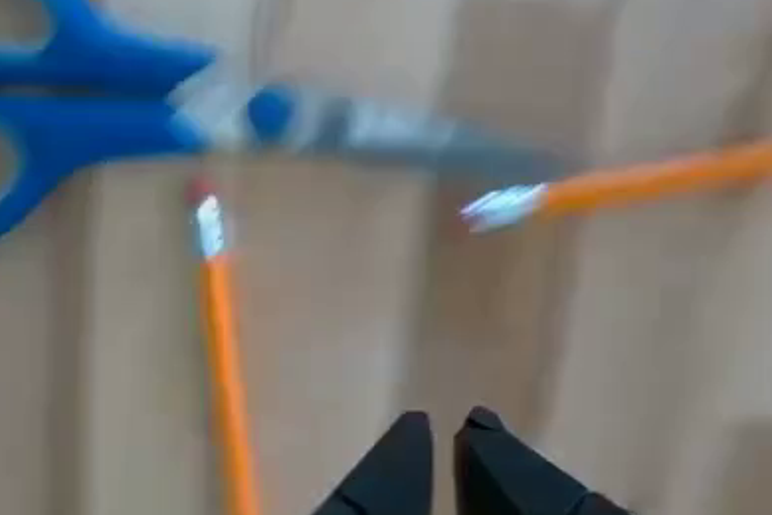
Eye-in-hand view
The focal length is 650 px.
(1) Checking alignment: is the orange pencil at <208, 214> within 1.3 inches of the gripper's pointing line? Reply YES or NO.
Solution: NO
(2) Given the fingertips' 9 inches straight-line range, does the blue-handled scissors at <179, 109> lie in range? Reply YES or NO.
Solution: YES
